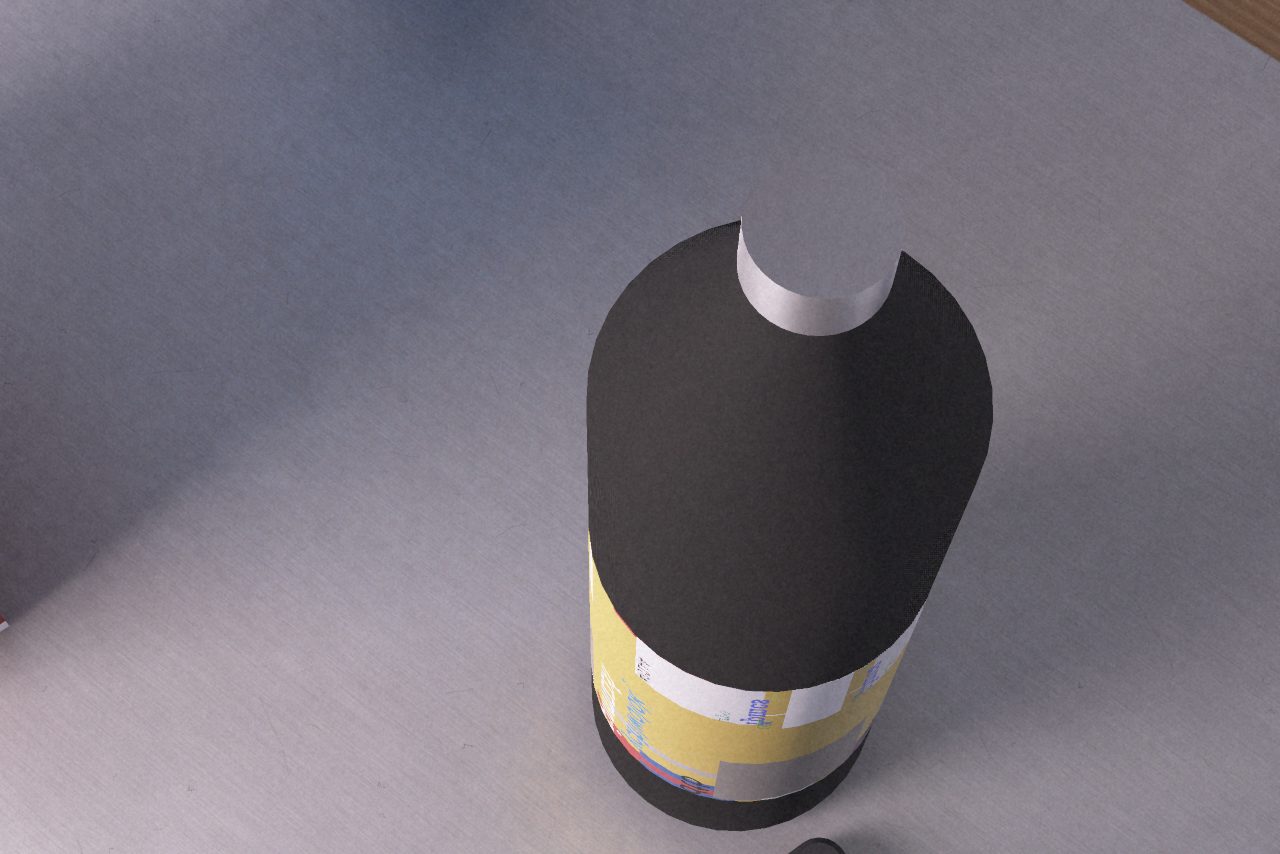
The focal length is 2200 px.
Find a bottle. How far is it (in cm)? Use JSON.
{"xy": [772, 493], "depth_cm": 44.2}
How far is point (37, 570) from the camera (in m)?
0.702
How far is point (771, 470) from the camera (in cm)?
43.8
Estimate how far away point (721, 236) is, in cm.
45.6
